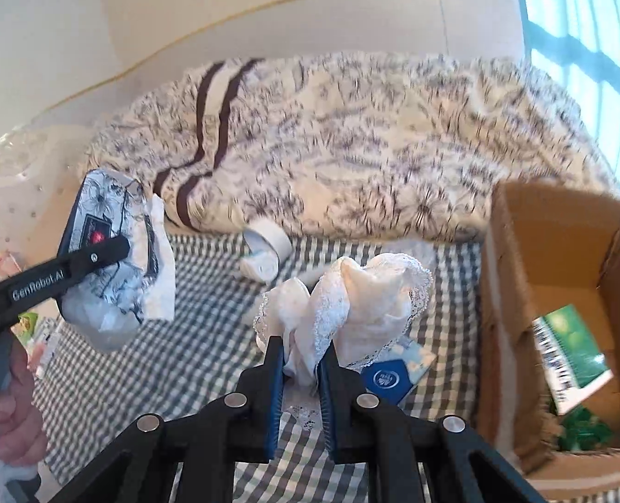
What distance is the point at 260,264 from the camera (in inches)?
16.01

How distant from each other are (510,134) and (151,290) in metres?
0.550

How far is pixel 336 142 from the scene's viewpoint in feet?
1.819

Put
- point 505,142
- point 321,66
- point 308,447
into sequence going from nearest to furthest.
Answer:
point 308,447 < point 505,142 < point 321,66

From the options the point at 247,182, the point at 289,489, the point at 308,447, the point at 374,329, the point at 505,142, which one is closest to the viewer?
the point at 374,329

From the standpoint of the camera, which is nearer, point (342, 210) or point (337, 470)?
point (337, 470)

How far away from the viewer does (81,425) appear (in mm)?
257

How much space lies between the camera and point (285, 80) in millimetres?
678

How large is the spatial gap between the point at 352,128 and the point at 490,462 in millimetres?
599

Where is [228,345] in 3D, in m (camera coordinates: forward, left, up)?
(0.348, 0.106, -0.122)

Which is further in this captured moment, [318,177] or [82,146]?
[82,146]

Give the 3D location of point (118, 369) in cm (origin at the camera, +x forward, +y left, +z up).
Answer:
(33.6, 29.3, -17.6)

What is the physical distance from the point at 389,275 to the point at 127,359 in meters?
0.422

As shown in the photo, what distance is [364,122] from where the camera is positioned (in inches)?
22.15

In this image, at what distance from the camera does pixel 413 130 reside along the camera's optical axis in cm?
50.5

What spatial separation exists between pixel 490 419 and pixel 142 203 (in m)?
0.324

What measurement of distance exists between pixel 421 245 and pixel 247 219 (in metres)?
0.307

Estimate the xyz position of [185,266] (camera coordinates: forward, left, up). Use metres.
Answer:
(0.508, 0.236, -0.027)

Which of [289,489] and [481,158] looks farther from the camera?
[481,158]

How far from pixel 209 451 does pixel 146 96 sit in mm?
1148

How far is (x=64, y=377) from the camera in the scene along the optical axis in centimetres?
32.8

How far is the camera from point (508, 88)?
41.2 cm

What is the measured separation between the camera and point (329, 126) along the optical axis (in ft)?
1.967
